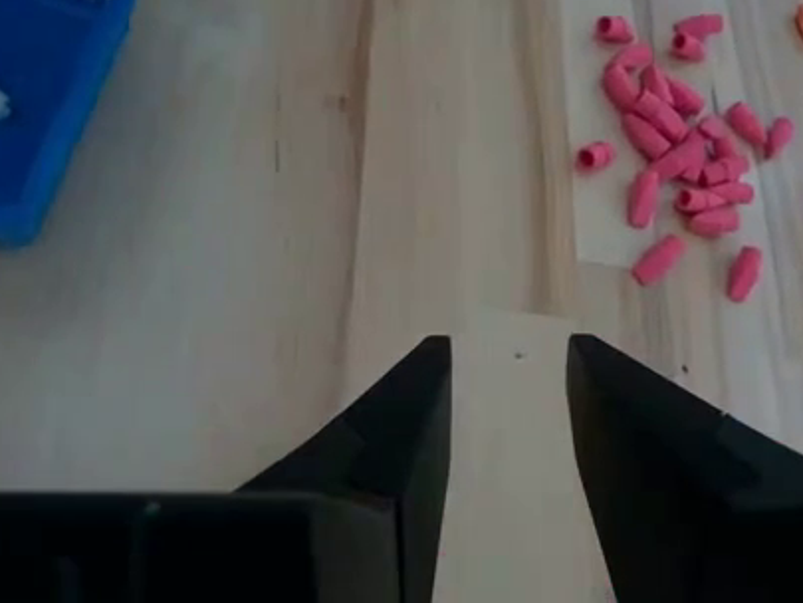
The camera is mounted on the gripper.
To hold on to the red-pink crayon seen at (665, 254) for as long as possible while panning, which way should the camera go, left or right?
right

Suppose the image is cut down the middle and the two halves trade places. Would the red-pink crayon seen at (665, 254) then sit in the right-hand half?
no

